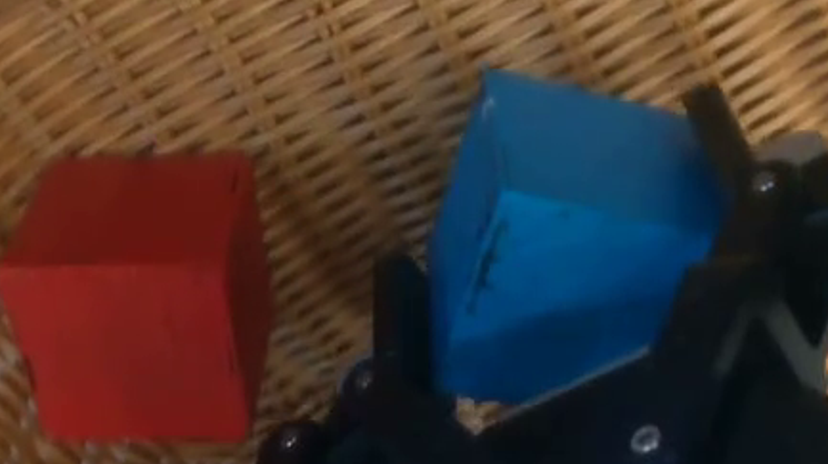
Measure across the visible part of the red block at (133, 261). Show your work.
Real size ≈ 6.8 cm
Edges: (133, 159), (133, 440)
Size in pixels = 440 - 159 = 281 px
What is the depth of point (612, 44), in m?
0.278
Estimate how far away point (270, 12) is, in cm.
27.3
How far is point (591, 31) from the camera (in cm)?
27.6
